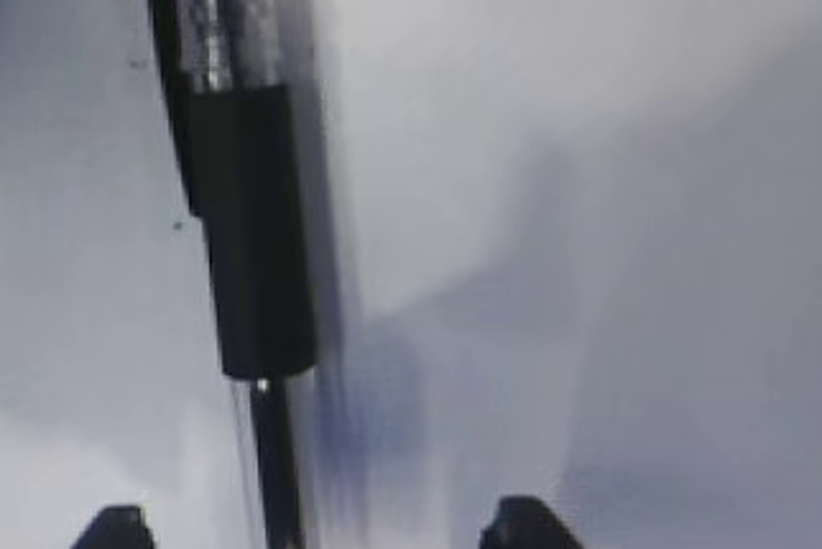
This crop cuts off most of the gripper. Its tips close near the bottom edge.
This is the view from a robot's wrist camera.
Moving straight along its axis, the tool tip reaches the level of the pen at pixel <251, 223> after 1.7 centimeters.
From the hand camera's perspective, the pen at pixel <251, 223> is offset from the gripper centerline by 2.6 centimeters up.
